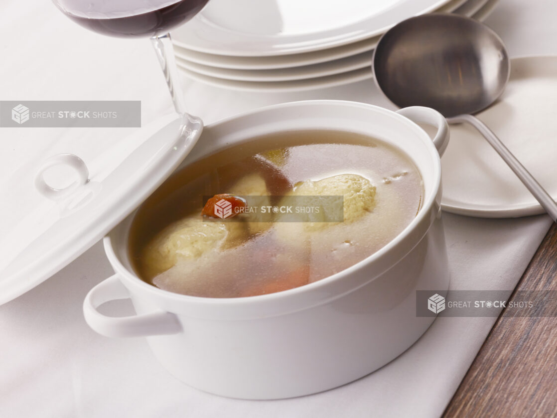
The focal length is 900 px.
how long is the clear broth actually, not in the image
Answer in meters.
Answer:
0.187
Measured side to side, is the white ceramic soup bowl seen at (306, 313) larger than 0.08 metres? Reply YES or NO.
Answer:
YES
Looking at this picture, how long is the rim of soup bowl seen at (309, 290) in meters?
Answer:
0.172
Distance of the white ceramic soup bowl seen at (306, 313) from the lens in meters?
Answer:
0.480
depth from camera for the rim of soup bowl seen at (309, 290)
Answer in meters.
Answer:
0.470
depth from camera for the soup bowl handle seen at (124, 322)
Answer in meters.
Answer:
0.497
